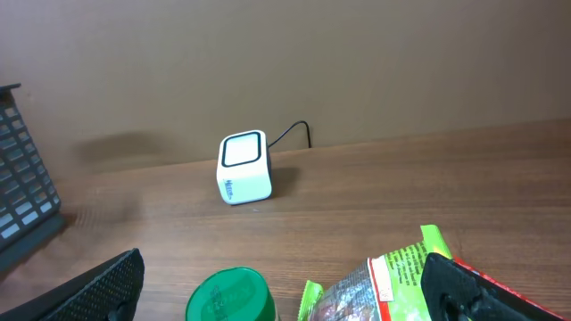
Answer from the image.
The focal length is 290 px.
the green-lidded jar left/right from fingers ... 4.0 cm to the left
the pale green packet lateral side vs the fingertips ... right
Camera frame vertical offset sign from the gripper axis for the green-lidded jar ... down
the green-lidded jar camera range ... 22.1 cm
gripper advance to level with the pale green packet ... 9.7 cm
